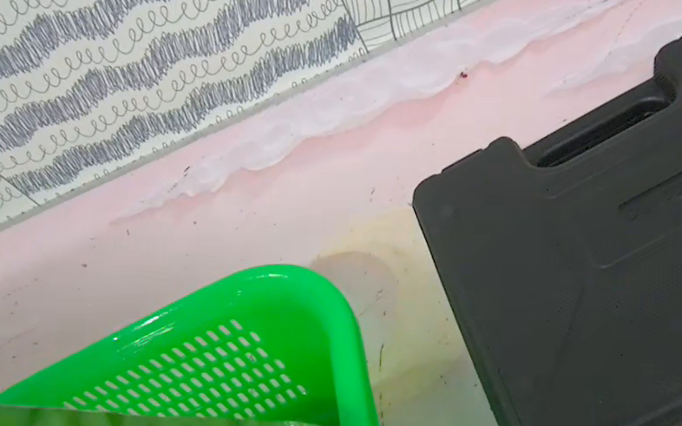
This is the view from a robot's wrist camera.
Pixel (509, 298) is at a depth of 11 in.
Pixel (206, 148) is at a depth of 24 in.
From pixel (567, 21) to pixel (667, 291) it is 12 in.
